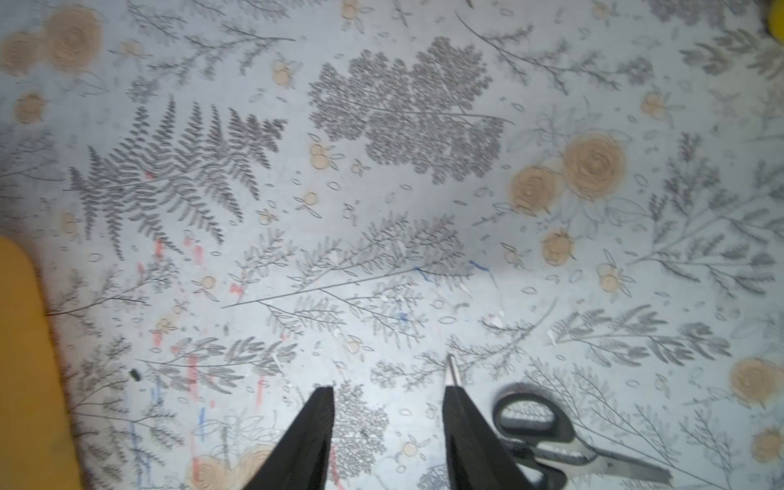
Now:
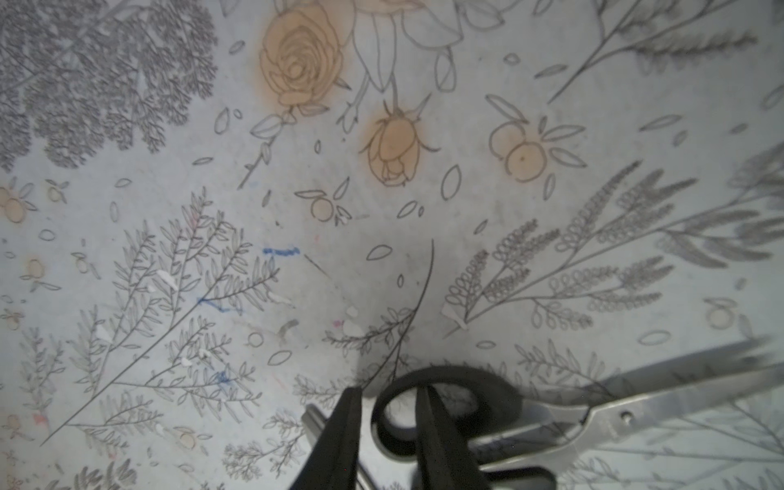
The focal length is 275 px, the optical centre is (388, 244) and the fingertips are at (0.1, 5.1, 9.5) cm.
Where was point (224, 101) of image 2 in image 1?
[487, 184]
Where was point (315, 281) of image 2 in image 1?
[489, 289]
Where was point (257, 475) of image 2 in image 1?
[391, 386]
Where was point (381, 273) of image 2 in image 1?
[525, 300]
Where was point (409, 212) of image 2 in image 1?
[551, 279]
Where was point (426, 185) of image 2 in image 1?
[564, 271]
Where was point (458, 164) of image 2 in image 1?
[582, 269]
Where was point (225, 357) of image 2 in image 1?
[412, 306]
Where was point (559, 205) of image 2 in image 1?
[615, 307]
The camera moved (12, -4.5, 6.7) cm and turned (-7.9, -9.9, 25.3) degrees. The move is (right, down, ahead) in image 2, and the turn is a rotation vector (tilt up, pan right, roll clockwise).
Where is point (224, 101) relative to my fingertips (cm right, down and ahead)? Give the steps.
In image 1: (487, 184)
Lens distortion: small
Corrected for the turn = (487, 184) rotated by (7.9, 9.9, -25.3) degrees = (500, 84)
Parallax in x = 500 - 224 = 276 px
Pixels from centre = 500 - 388 = 112 px
Depth = (focal length * move right - pixels from centre * move ahead) / parallax = (275 * 12 - 112 * 6.7) / 276 = (3300 - 750.4) / 276 = 2549.6 / 276 = 9.2 cm
Right of the camera ≈ -5.5 cm
Down from the camera ≈ -4.5 cm
Offset = (right, down, depth) - fingertips = (-5.5, -4.5, 9.2) - (0.1, 5.1, 9.5) = (-5.6, -9.6, -0.3) cm
Would closing now pinch that exact spot? no
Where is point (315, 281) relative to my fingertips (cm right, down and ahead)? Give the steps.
In image 1: (489, 289)
Lens distortion: small
Corrected for the turn = (489, 289) rotated by (7.9, 9.9, -25.3) degrees = (548, 192)
Parallax in x = 548 - 315 = 233 px
Pixels from centre = 548 - 388 = 160 px
Depth = (focal length * move right - pixels from centre * move ahead) / parallax = (275 * 12 - 160 * 6.7) / 233 = (3300 - 1072) / 233 = 2228 / 233 = 9.6 cm
Right of the camera = (x - centre x) * depth / focal length = (315 - 388) * 9.6 / 275 = -2.5 cm
Down from the camera = (y - centre y) * depth / focal length = (281 - 244) * 9.6 / 275 = 1.3 cm
Offset = (right, down, depth) - fingertips = (-2.5, 1.3, 9.6) - (0.1, 5.1, 9.5) = (-2.6, -3.8, 0.1) cm
Would closing now pinch that exact spot? no
